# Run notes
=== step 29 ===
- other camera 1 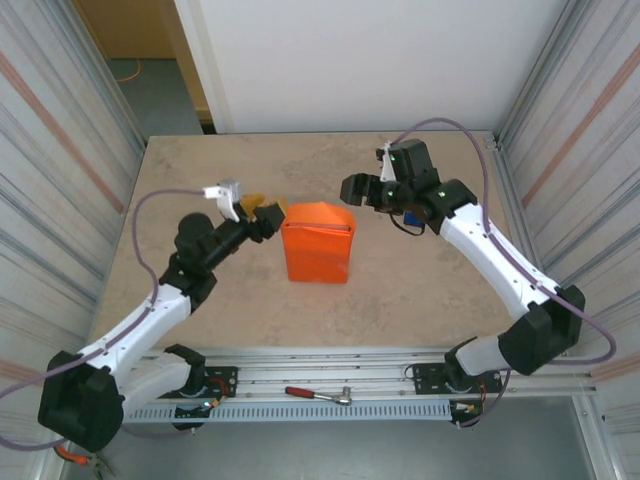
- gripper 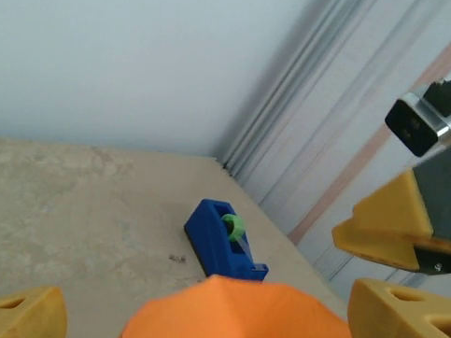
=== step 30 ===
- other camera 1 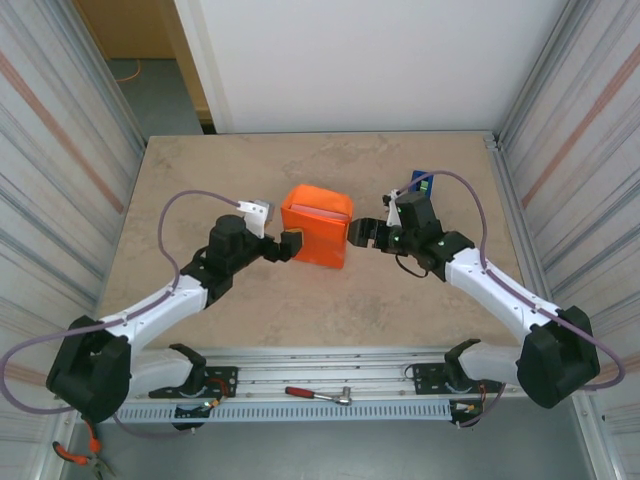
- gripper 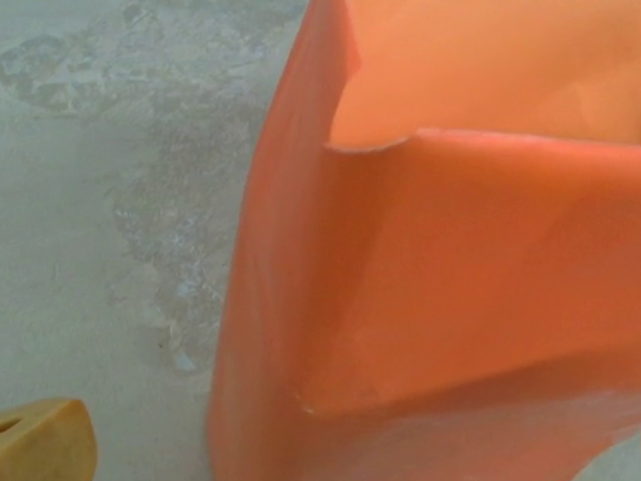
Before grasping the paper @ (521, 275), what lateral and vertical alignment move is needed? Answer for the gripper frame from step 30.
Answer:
25 millimeters to the right, 25 millimeters up
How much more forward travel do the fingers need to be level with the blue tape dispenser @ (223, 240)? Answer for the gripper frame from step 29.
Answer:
roughly 357 millimeters
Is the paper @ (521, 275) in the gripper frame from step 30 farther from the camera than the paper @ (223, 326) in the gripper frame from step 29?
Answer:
no
